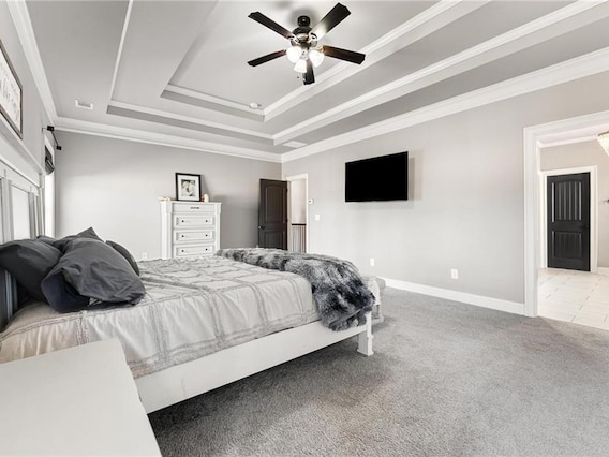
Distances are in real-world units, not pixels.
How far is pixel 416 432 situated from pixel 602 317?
308 centimetres

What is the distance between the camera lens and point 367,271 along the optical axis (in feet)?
16.3

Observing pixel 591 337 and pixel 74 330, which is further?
pixel 591 337

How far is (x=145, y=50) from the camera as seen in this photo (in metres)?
2.73

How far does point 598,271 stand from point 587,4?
5.28 meters

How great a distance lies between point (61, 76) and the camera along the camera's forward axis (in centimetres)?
308

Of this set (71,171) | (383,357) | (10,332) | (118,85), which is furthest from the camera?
(71,171)

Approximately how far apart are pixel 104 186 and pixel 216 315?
166 inches

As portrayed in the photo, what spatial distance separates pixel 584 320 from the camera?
3060mm

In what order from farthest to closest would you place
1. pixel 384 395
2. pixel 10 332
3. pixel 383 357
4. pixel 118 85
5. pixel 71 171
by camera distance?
pixel 71 171 → pixel 118 85 → pixel 383 357 → pixel 384 395 → pixel 10 332

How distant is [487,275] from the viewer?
3.53m

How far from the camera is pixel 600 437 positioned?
1.44 meters

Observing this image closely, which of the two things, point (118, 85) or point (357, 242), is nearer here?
point (118, 85)

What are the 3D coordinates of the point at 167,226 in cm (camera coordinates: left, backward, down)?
(224, -497, -3)

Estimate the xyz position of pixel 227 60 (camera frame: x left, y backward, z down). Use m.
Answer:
(0.81, -3.19, -1.77)

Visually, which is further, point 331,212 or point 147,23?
point 331,212

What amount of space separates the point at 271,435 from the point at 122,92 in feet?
13.1

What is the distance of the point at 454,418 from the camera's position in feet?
5.19

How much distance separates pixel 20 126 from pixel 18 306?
4.66ft

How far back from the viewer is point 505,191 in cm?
338

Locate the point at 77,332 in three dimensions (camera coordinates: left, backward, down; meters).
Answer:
(0.95, -1.28, 0.43)

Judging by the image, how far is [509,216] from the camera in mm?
3348

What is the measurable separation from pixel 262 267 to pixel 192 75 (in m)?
2.50
